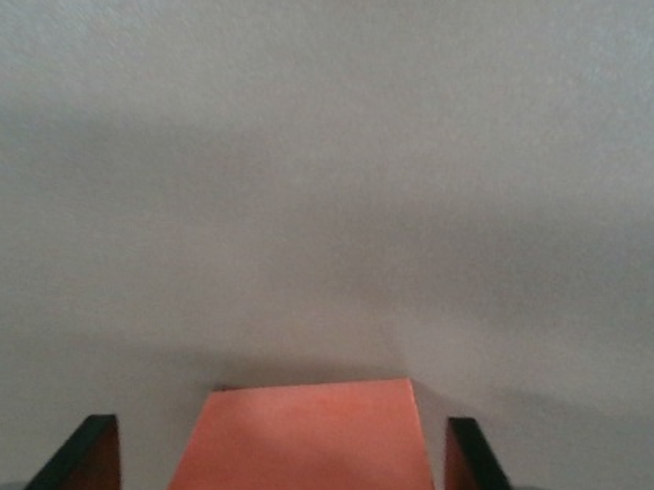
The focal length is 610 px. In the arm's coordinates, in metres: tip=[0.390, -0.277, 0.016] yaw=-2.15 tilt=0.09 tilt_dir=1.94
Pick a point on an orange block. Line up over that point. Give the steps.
Orange block: at (297, 487)
Where the gripper would land: (281, 456)
Offset right in the picture ≈ 0.006 m
Offset up in the picture ≈ 0.007 m (as if seen from straight overhead; perspective puts the point's pixel below the landing spot)
Picture right, in the arm's axes = (cos(yaw), sin(yaw)) = (cos(-2.15), sin(-2.15)) = (-0.547, -0.837)
Picture up, in the arm's axes = (-sin(yaw), cos(yaw)) = (0.837, -0.547)
Move = offset right × picture right + offset up × picture up = 0.006 × (-0.547, -0.837) + 0.007 × (0.837, -0.547) = (0.003, -0.009) m
Goal = tip + move = (0.390, -0.277) + (0.003, -0.009) = (0.393, -0.286) m
Distance to move = √(0.003² + (-0.009)²) = 0.009 m
Lined up before moving (within 0.02 m)? 0.009 < 0.02, so yes
